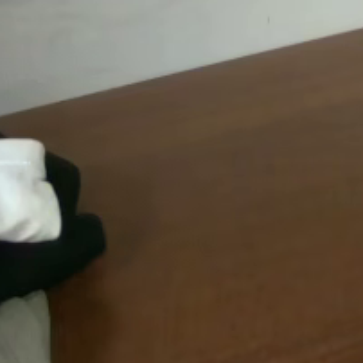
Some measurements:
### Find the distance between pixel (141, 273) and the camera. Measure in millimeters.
About 380 millimeters

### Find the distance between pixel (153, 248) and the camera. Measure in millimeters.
About 397 millimeters

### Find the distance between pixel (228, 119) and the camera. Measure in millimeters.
About 518 millimeters

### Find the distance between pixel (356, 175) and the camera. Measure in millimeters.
About 411 millimeters

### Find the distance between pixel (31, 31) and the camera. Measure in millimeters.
About 591 millimeters

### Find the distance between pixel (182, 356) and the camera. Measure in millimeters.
About 318 millimeters

